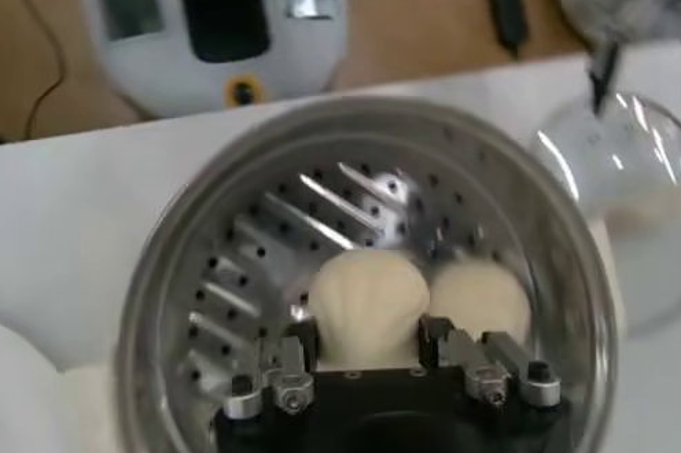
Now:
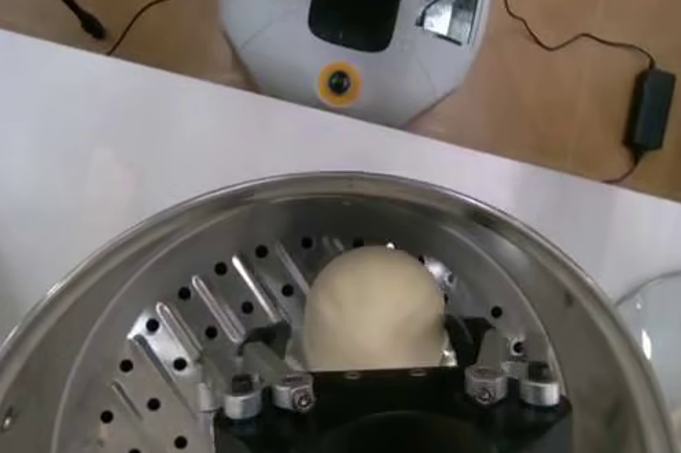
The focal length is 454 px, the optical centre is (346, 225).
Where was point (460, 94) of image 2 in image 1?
[349, 61]
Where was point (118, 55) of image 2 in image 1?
hidden
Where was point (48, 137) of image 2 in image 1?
[42, 222]
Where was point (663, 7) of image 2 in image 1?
out of view
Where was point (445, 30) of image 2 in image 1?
[314, 12]
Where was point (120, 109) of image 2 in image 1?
[90, 174]
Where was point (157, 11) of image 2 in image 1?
[48, 102]
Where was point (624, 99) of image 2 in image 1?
[484, 8]
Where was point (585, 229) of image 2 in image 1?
[483, 113]
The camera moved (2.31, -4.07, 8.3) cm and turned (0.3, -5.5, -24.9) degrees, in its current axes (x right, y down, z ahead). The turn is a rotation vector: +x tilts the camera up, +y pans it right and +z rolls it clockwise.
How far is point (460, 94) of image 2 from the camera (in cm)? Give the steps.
In image 1: (349, 61)
Lens distortion: small
With the camera's turn undone = (349, 61) rotated by (-0.3, 5.5, 24.9) degrees = (461, 88)
Parallax in y = 88 - 94 = -6 px, too small to triangulate
Estimated depth ≈ 115.6 cm
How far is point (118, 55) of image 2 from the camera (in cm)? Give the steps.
In image 1: hidden, so can't triangulate
Estimated depth ≈ 108.7 cm
